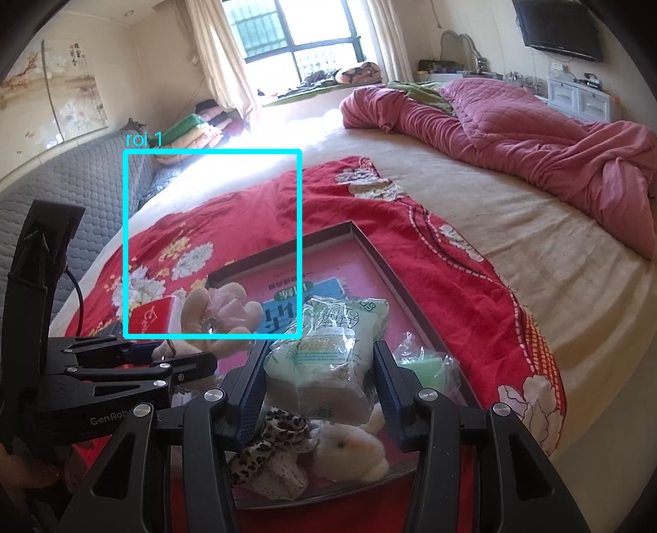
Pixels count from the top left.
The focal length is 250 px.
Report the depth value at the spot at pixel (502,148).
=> 393 millimetres
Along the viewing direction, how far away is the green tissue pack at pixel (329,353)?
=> 106 millimetres
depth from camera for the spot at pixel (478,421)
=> 64 millimetres
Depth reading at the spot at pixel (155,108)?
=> 1766 millimetres
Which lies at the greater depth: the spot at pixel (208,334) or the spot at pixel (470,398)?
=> The spot at pixel (208,334)
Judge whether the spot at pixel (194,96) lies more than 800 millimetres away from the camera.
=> Yes
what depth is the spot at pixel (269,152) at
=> 994 millimetres
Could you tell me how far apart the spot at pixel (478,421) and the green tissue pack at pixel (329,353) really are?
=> 67 millimetres
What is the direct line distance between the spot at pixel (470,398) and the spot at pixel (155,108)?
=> 3141 millimetres
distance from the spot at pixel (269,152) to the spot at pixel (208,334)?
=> 1026 millimetres
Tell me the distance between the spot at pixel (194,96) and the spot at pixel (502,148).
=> 2828 millimetres
